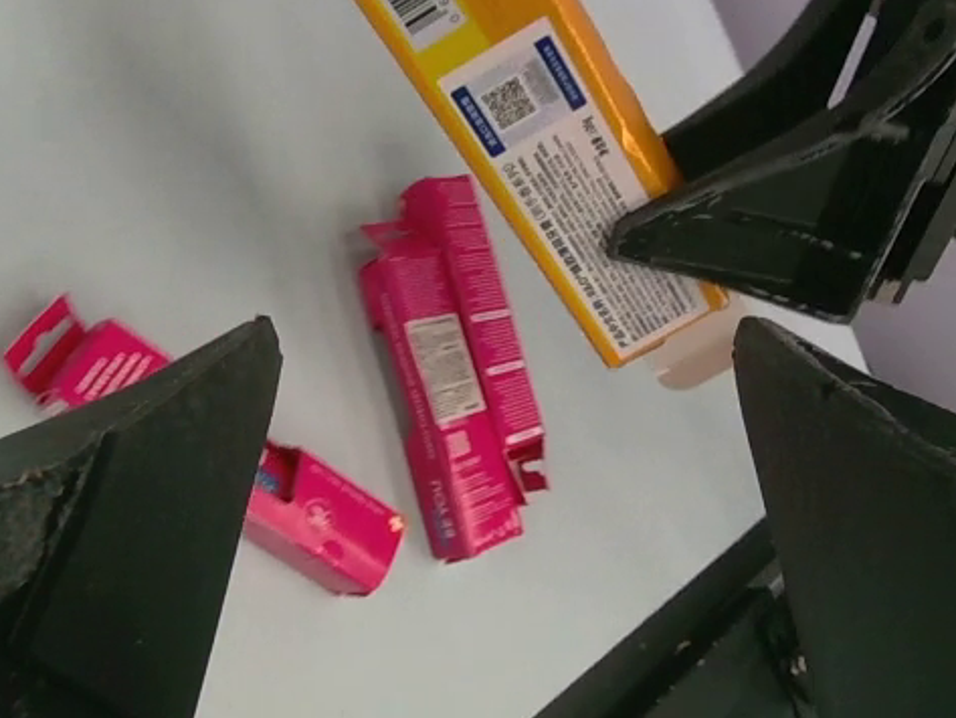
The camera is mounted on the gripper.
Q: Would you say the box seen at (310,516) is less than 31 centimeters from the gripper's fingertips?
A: yep
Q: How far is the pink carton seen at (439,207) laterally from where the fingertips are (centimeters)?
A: For the pink carton seen at (439,207): 3.8 centimeters left.
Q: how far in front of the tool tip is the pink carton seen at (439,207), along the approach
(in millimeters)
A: 218 millimeters ahead.
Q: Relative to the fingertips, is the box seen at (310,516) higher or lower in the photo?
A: In the photo, the box seen at (310,516) appears lower than the fingertips.
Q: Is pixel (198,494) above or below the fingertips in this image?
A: Pixel (198,494) appears below the fingertips in the image.
